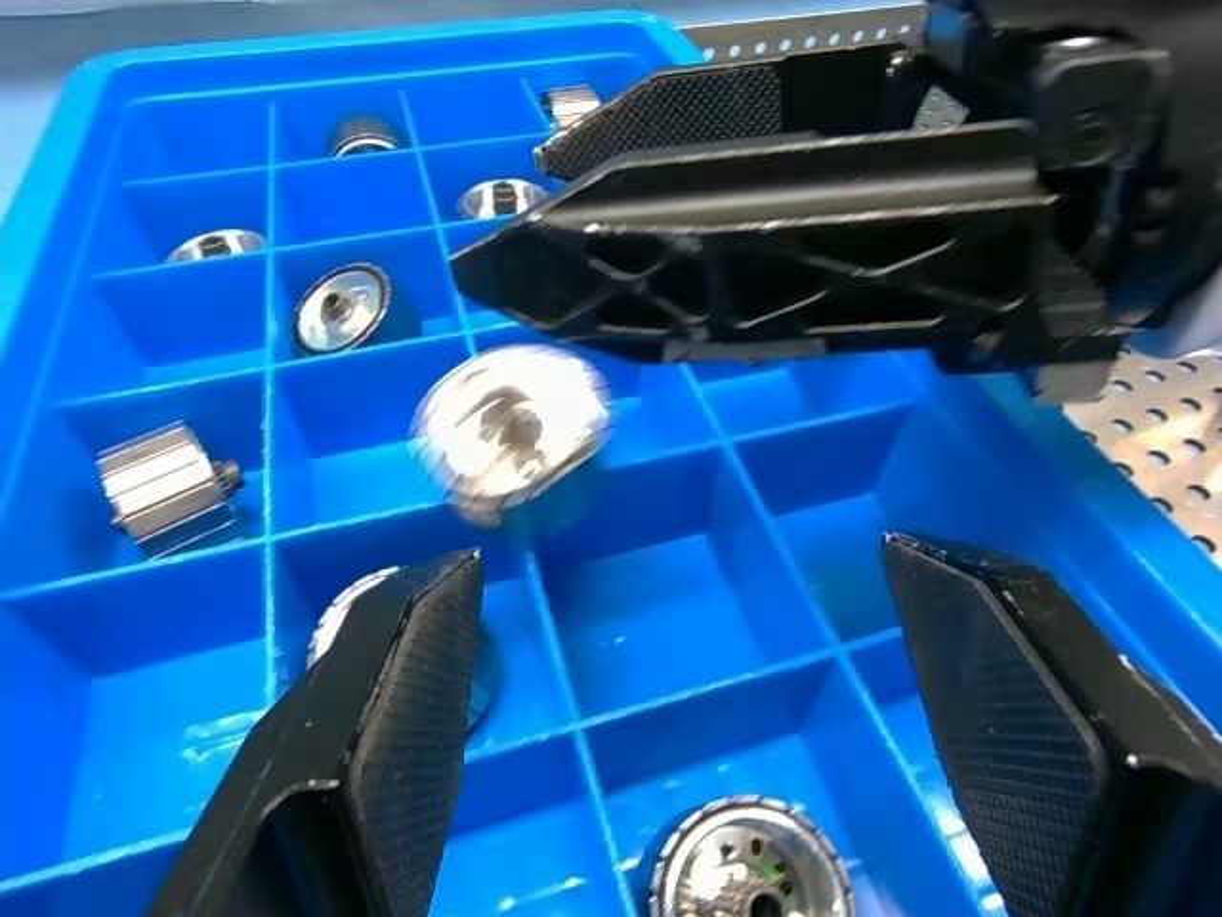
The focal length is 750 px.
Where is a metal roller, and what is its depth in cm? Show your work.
Location: (512, 432)
Edges: (433, 477), (590, 365)
Size in pixels = sqrt((590 - 433)**2 + (477 - 365)**2) = 193 px
Real size ~ 4.3 cm
Distance from the camera = focal length * real size / size in pixels = 750 * 4.3 / 193 = 16.7 cm
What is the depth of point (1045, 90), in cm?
9.3
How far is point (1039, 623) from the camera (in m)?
0.072
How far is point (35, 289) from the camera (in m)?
0.177
